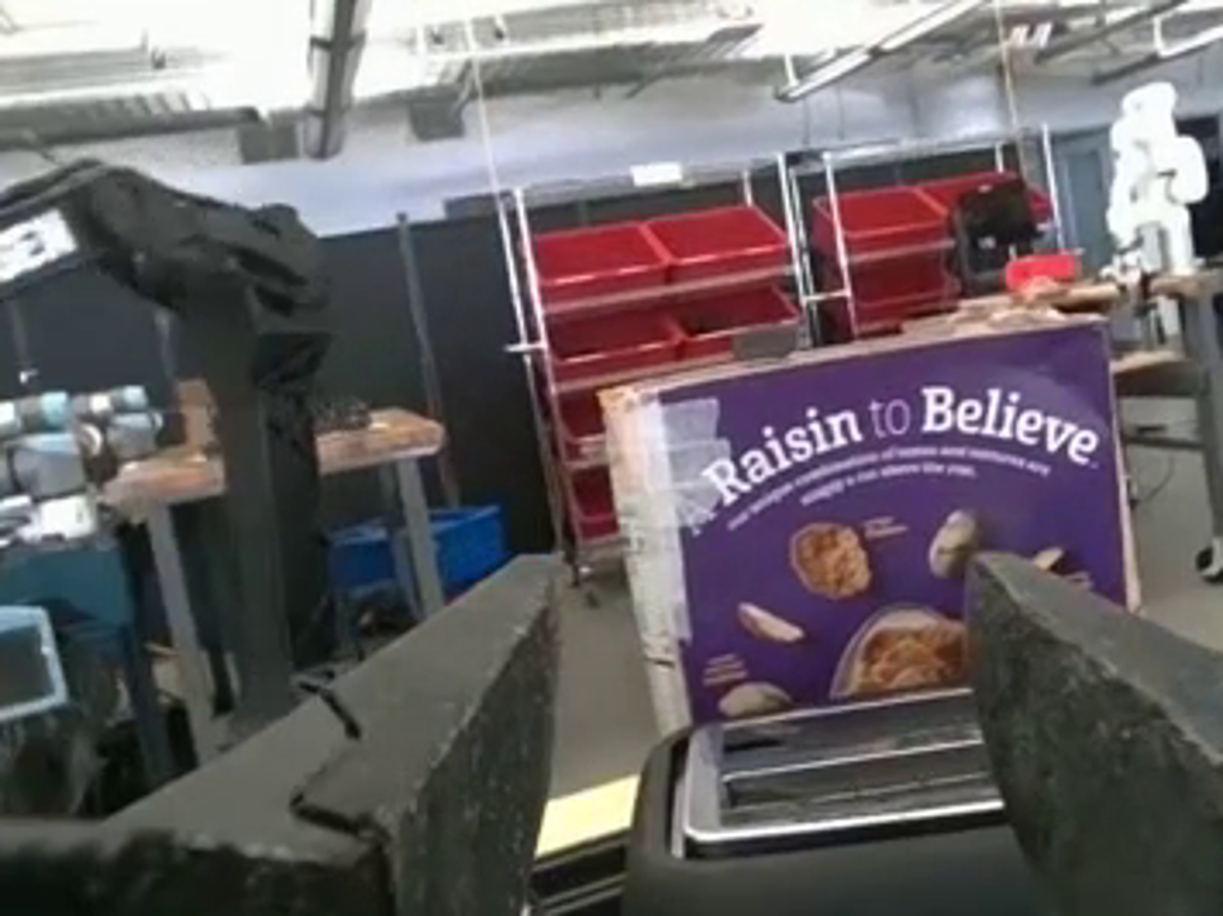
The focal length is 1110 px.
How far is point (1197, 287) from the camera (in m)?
3.17
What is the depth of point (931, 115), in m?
5.05
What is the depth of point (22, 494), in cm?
245.2
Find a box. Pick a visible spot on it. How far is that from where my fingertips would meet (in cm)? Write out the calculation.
Where the fingertips would meet: at (761, 594), depth ≈ 10.9 cm
Box: at (828, 470), depth ≈ 45.1 cm
Ahead = object depth − fingertip depth = 45.1 − 10.9 = 34.2 cm
Right of the fingertips ≈ 6.0 cm
Down from the fingertips ≈ 0.8 cm
Straight-line distance = √(ahead² + right² + down²) = √(34.2² + 6.0² + 0.8²) = 34.7 cm
